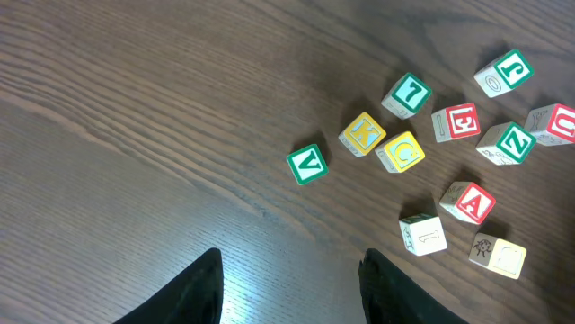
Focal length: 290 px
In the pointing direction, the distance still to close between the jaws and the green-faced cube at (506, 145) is 18.0 centimeters.
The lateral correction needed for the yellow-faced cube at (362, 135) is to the right.
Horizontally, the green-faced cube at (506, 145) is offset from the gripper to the right.
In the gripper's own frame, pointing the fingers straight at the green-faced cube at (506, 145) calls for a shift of 20.4 centimeters to the right and 3.3 centimeters down.
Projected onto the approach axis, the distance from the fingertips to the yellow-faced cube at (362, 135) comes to 18.4 centimeters.
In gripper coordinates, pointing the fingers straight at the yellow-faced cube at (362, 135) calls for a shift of 6.8 centimeters to the right and 2.5 centimeters down.
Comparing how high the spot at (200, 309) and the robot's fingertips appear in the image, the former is lower.
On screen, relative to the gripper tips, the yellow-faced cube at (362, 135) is higher.
